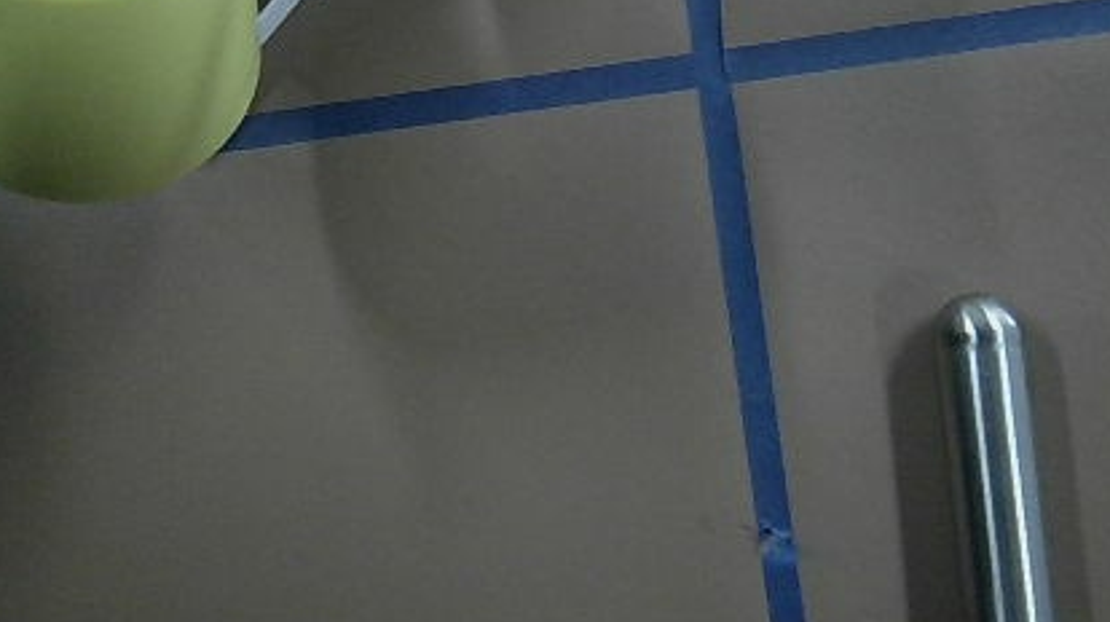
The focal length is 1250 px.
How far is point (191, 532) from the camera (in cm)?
35.9
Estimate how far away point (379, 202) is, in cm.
35.4
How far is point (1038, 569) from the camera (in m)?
0.33
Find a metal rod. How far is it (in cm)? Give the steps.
Position in the image: (982, 339)
Edge pixels: (976, 566), (1048, 556)
Apparent size = √((1048 - 976)² + (566 - 556)²) = 73 px
Physical size ≈ 1.9 cm
Distance from the camera = focal length × physical size / apparent size = 1250 × 1.9 / 73 = 32.5 cm
